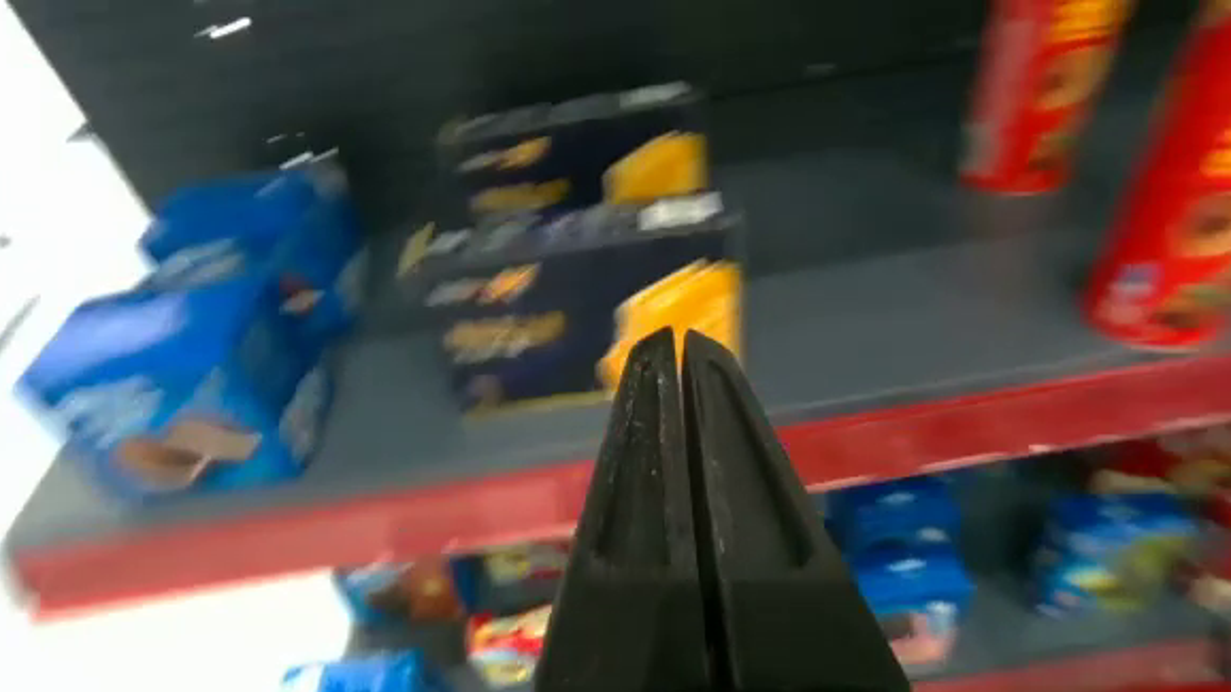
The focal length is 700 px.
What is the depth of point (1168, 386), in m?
0.37
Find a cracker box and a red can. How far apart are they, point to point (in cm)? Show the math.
Cracker box: pixel (177, 382), depth: about 31.1 cm
Red can: pixel (1048, 52), depth: about 42.4 cm
Difference in the image plane: about 50.8 cm
Depth difference = 42.4 - 31.1 = 11.3 cm
Straight-line distance = sqrt(difference in the image plane^2 + depth difference^2) = sqrt(50.8^2 + 11.3^2) = 52.0 cm
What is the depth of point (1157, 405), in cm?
37.2
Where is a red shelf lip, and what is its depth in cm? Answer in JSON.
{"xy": [456, 518], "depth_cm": 35.3}
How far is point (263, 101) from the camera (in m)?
0.48
